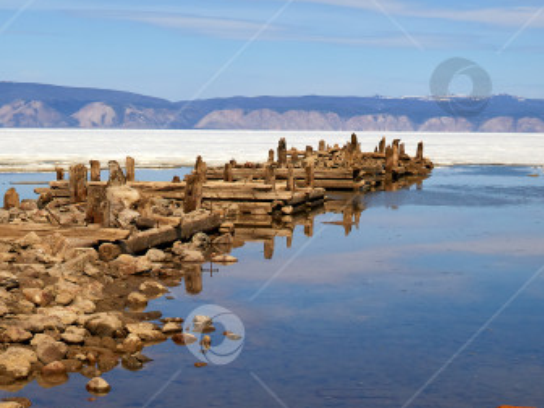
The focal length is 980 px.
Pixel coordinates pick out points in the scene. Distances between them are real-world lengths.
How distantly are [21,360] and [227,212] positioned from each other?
20.1 metres

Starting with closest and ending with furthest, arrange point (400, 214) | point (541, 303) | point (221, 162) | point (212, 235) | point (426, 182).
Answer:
point (541, 303), point (212, 235), point (400, 214), point (426, 182), point (221, 162)

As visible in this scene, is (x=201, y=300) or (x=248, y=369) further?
(x=201, y=300)

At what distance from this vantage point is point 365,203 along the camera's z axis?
1620 inches

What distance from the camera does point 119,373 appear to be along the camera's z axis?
39.1 feet

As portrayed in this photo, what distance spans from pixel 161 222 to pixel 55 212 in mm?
3086

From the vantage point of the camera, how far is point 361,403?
10627 millimetres

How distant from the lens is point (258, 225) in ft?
101

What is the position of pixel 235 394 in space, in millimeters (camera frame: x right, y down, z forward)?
(-407, 2139, 10943)

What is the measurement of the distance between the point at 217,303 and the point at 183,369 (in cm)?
464

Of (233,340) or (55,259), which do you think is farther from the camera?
(55,259)

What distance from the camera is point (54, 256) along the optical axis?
62.4 feet

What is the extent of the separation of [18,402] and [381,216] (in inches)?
1001

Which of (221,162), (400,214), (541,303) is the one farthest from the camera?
(221,162)

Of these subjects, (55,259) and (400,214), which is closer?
(55,259)

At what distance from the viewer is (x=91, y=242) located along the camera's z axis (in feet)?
66.3

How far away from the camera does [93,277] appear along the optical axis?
1797 cm

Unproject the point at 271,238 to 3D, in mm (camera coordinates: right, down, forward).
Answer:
(-15, 968, 26969)

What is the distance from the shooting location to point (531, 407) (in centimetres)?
997

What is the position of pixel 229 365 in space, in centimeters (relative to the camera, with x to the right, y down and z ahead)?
(-54, 203, 1225)

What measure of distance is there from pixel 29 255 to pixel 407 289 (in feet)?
23.5

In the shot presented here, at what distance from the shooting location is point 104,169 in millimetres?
68496

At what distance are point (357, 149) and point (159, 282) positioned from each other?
39.7 metres
